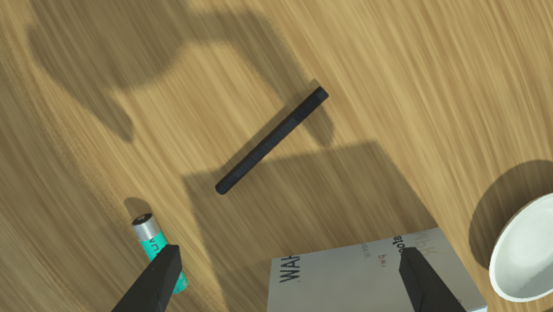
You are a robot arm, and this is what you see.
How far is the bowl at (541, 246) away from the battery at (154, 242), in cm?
approx 24.3 cm
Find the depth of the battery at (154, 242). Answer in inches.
Its depth is about 8.3 in.
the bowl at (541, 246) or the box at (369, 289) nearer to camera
Looks like the box.
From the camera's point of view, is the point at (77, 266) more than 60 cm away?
No
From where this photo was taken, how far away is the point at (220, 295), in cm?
23.8 cm.
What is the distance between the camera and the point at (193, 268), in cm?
23.2 cm from the camera.
